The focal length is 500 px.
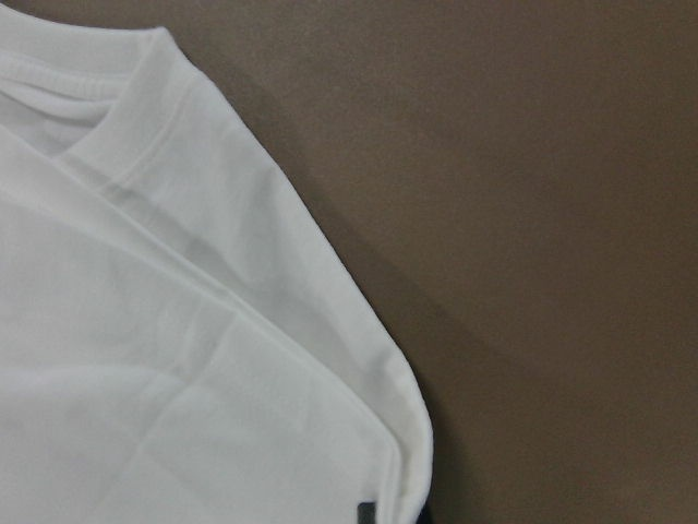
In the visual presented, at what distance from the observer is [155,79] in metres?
0.19

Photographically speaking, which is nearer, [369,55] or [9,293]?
[369,55]

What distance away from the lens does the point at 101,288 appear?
195mm

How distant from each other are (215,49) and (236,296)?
0.09m

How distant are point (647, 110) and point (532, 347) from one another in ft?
0.28

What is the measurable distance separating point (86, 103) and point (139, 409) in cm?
12.1

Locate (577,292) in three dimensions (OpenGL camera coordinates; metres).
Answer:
(0.075, -0.010, -0.166)

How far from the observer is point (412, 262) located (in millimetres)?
176

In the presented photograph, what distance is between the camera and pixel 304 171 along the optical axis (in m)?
0.18

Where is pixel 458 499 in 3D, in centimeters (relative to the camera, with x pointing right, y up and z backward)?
(3.7, -8.1, -17.1)

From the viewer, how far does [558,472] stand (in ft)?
0.54

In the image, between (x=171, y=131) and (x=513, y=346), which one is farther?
(x=171, y=131)

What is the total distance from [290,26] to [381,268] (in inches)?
3.75

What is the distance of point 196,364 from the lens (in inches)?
7.28

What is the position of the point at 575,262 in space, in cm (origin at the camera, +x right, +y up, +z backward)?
(7.4, -0.1, -16.6)

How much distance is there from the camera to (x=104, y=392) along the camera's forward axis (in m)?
0.19

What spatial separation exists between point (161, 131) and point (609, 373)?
18.1 centimetres

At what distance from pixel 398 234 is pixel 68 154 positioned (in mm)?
135

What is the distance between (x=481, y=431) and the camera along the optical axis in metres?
0.17

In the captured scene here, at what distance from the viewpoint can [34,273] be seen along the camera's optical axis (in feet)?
0.66
